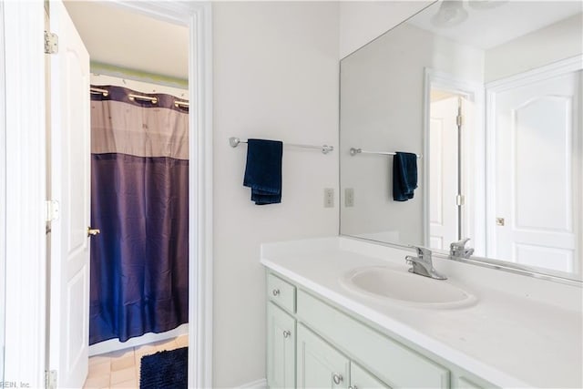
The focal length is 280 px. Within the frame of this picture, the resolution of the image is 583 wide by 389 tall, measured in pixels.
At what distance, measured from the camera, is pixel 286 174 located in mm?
1621

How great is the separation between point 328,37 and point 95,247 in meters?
2.17

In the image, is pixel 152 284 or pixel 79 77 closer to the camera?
pixel 79 77

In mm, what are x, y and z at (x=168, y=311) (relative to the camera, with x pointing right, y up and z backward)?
(-991, -943, -2277)

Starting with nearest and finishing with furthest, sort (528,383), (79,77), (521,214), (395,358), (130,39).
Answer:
(528,383), (395,358), (521,214), (79,77), (130,39)

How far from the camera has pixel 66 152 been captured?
52.4 inches

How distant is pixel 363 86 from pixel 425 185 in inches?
27.9

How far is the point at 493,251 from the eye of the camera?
1.11 meters

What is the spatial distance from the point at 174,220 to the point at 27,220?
1.18 m

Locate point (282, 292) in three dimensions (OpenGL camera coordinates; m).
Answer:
(-0.04, -0.49, -1.39)

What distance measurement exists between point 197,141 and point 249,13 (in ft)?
2.54

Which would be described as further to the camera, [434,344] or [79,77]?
[79,77]

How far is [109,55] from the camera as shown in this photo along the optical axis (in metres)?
2.18

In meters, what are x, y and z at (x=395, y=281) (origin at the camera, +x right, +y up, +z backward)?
(0.47, -0.39, -1.26)

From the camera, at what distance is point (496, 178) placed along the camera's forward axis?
43.7 inches

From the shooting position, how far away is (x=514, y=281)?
1011 millimetres

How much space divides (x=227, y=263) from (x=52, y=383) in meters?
0.90

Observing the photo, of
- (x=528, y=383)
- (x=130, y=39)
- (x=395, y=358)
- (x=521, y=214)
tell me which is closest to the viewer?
(x=528, y=383)

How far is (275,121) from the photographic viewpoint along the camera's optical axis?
62.5 inches

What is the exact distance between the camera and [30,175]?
1.17m

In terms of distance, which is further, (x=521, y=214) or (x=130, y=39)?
(x=130, y=39)

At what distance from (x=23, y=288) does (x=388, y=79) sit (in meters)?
1.99

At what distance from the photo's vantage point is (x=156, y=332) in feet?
7.34
